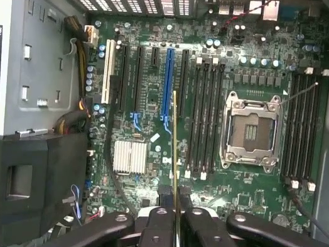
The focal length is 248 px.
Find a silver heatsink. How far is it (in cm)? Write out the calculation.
Position in the image: (130, 157)
Edge pixels: (114, 155), (146, 158)
Size in the image = sqrt((146 - 114)^2 + (158 - 155)^2) = 32 px
Physical size ≈ 4.5 cm
Depth = focal length * physical size / size in the image = 248 * 4.5 / 32 = 34.9 cm
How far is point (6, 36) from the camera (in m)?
0.21
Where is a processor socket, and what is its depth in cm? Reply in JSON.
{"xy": [250, 132], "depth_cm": 32.5}
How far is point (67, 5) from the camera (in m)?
0.29
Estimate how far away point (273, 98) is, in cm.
32.1
